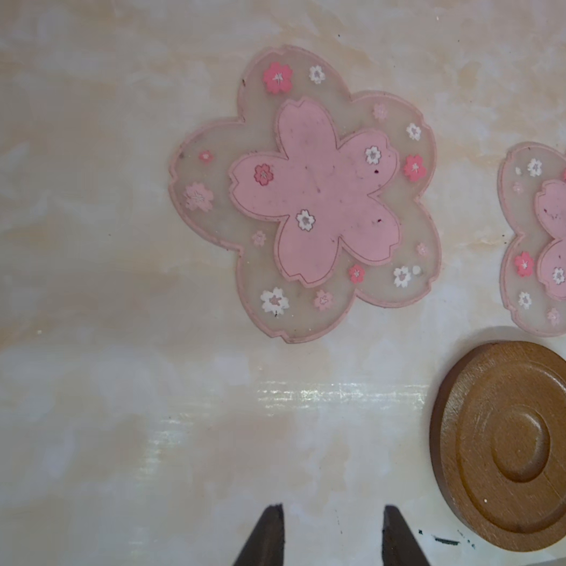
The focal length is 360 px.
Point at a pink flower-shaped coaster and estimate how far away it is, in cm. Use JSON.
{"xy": [298, 184], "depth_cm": 20.2}
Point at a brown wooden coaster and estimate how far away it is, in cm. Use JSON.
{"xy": [513, 426], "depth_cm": 20.9}
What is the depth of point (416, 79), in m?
0.23
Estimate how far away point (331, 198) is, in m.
0.21
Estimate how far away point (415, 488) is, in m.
0.20
